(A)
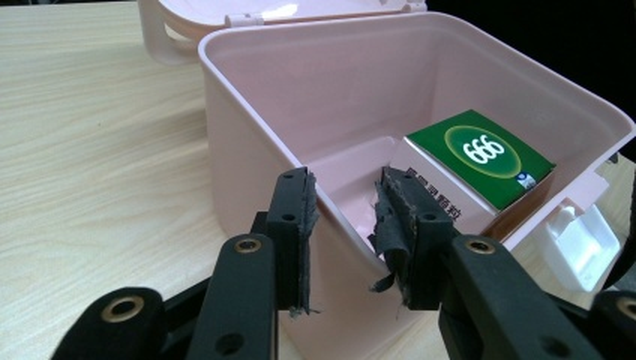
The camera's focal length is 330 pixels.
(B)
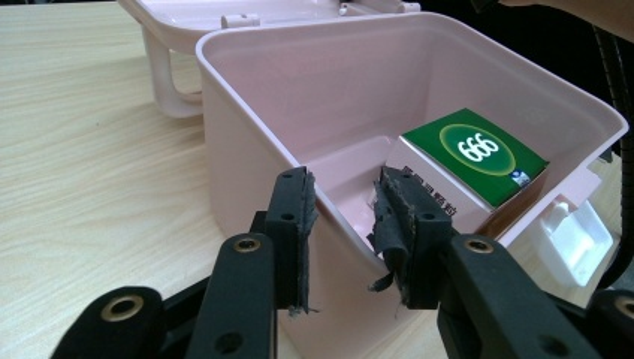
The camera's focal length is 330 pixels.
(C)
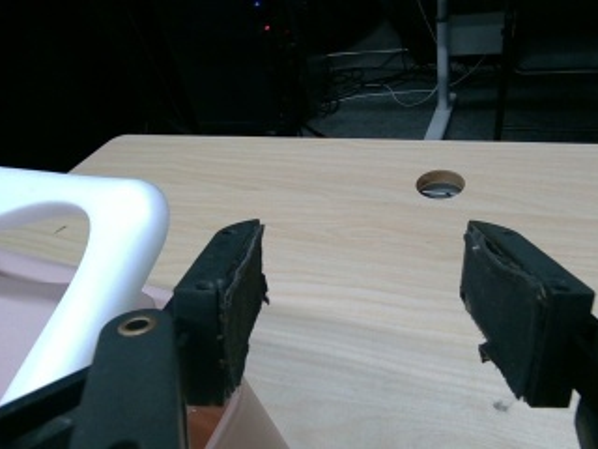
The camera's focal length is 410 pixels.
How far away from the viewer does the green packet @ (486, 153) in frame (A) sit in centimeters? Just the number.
22
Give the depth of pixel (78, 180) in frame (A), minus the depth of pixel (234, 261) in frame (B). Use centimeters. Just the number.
17
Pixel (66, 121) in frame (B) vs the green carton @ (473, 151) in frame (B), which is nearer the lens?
green carton @ (473, 151) in frame (B)
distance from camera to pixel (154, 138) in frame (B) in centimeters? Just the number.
28
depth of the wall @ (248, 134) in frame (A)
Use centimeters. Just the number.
12
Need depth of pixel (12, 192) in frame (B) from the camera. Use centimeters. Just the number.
22
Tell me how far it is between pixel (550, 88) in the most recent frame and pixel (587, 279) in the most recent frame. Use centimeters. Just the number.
171
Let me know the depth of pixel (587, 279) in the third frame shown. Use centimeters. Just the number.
29
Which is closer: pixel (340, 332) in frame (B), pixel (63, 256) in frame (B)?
pixel (340, 332) in frame (B)
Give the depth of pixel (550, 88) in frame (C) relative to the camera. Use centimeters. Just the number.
164
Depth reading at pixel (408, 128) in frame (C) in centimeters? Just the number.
167
